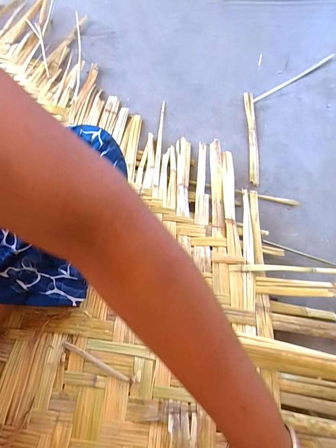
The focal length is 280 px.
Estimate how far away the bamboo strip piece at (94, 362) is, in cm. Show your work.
Opposite edges: (62, 342), (129, 382)
Real span ~ 9.5 cm
Span in the image = sqrt((129 - 62)**2 + (382 - 342)**2) = 78 px
Depth = focal length * real span / span in the image = 280 * 9.5 / 78 = 34.1 cm
